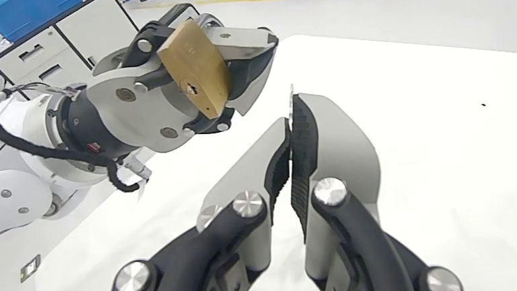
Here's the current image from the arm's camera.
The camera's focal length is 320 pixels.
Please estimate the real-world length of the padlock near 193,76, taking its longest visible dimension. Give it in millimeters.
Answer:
48 mm.
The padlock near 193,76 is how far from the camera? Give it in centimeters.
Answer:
16.2 cm.
